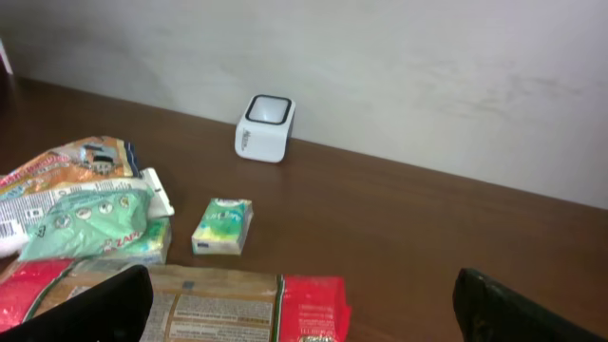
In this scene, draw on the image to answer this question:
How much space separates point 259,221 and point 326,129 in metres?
0.303

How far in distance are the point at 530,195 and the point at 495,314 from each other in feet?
1.987

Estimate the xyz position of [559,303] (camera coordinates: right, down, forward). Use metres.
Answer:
(0.282, 0.146, 0.335)

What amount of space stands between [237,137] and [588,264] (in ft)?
1.768

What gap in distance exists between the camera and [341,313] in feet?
0.854

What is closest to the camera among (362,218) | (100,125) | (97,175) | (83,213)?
(83,213)

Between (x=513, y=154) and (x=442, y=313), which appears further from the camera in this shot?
(x=513, y=154)

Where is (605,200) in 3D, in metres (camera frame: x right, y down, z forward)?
(0.536, 0.055, 0.539)

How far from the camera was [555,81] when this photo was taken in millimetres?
490

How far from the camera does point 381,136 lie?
0.613 meters

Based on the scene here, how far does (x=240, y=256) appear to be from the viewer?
1.130ft

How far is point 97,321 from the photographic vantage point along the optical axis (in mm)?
71

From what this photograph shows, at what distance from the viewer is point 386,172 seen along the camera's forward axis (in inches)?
22.50

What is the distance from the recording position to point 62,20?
2.401 ft

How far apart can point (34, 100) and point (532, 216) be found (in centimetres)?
103.1

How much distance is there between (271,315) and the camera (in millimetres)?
244

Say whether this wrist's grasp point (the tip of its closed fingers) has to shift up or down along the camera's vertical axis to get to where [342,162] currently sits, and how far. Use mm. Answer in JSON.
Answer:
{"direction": "up", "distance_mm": 48}

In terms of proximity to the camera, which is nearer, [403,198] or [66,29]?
[403,198]

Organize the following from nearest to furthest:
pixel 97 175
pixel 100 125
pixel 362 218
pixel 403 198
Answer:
pixel 97 175, pixel 362 218, pixel 403 198, pixel 100 125

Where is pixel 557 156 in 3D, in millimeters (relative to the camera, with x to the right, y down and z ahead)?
(447, -24, 533)

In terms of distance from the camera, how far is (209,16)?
0.619 meters

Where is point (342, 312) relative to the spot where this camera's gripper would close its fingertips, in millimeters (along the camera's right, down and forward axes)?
(36, 87, 169)

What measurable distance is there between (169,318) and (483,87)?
0.565 meters

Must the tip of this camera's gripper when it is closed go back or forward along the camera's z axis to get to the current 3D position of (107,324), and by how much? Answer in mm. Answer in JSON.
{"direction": "back", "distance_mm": 20}

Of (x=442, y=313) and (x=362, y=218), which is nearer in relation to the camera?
(x=442, y=313)

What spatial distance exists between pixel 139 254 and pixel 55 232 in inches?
2.82

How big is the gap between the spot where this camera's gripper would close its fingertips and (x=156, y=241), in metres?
0.264
